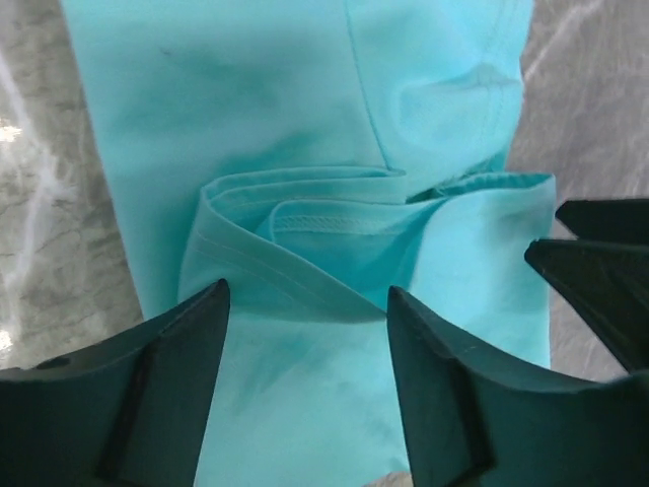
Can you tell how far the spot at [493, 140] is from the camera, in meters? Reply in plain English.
The spot at [493, 140] appears at a camera distance of 0.21 m.
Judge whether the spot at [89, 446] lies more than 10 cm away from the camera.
no
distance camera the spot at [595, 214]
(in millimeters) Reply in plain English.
The z-distance from the camera to the spot at [595, 214] is 222 mm.
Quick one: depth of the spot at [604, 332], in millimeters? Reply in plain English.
Along the camera's viewing axis, the spot at [604, 332] is 174 mm out.
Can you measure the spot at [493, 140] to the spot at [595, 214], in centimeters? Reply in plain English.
The segment joining the spot at [493, 140] and the spot at [595, 214] has a length of 8 cm.
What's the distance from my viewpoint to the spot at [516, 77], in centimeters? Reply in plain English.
In this image, the depth of the spot at [516, 77] is roughly 21 cm.
